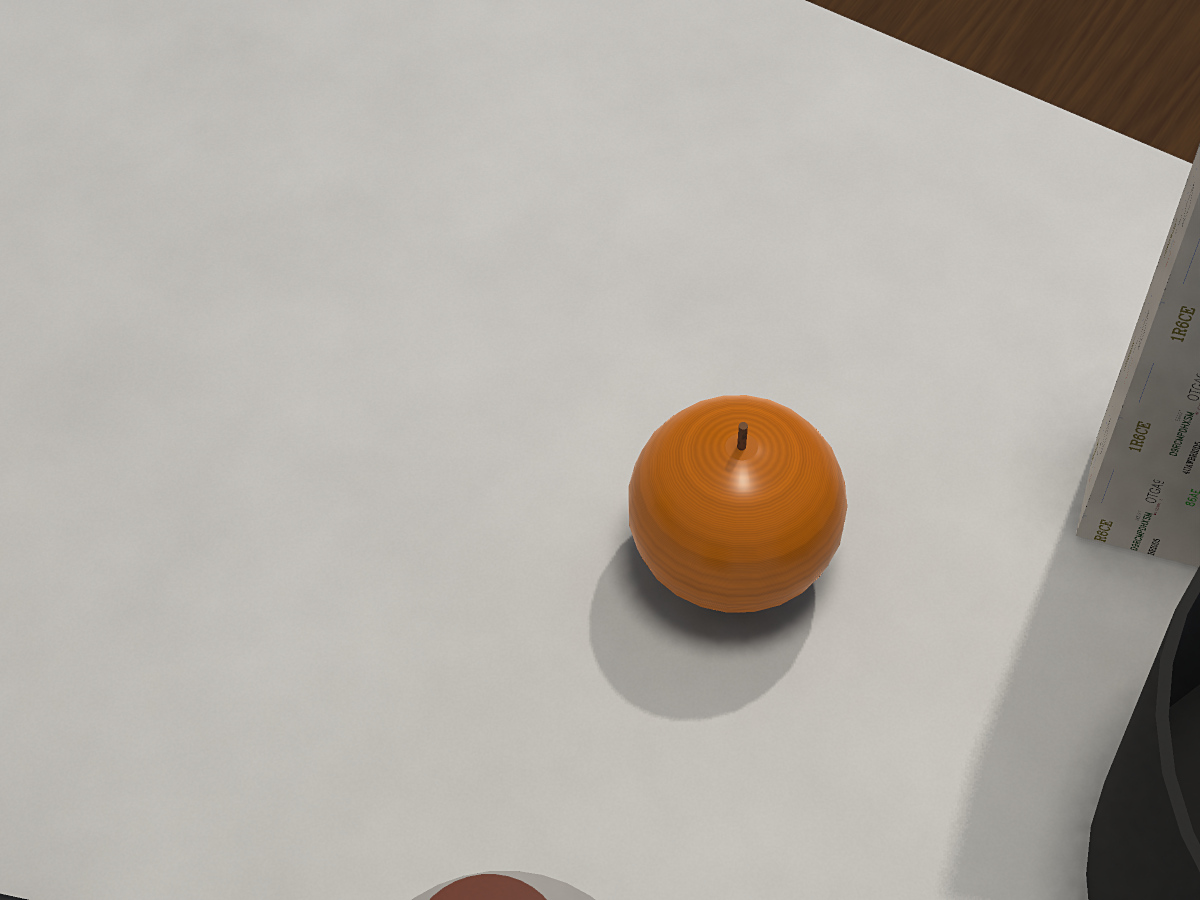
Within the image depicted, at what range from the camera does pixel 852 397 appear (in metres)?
0.610

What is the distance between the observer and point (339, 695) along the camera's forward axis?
0.553 m

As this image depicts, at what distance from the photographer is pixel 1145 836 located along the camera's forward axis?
45.1 cm

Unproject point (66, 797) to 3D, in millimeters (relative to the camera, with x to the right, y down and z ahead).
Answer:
(-150, 98, 536)

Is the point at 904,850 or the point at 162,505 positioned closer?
the point at 904,850

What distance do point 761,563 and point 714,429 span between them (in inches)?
1.57

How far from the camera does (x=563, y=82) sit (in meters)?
0.692

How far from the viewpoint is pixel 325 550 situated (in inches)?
22.86

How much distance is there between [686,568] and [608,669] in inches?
1.76

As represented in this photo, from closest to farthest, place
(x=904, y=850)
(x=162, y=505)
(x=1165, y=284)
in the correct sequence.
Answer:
(x=1165, y=284) < (x=904, y=850) < (x=162, y=505)

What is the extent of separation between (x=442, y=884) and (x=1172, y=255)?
0.241 meters

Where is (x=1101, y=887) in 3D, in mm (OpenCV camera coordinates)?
(131, 114, 497)

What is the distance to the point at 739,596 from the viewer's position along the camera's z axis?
535 millimetres

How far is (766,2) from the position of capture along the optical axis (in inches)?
28.13

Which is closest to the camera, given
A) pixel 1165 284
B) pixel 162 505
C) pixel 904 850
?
pixel 1165 284

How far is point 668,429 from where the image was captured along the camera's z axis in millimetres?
543

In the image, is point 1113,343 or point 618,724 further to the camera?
point 1113,343

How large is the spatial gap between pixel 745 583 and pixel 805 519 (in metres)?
0.024

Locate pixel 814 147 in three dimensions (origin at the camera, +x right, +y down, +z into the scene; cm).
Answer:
(7.6, -10.7, 67.2)

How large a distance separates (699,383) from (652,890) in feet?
0.564

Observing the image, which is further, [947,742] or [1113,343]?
[1113,343]

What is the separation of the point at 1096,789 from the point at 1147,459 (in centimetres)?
9.4

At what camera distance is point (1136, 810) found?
0.458 m
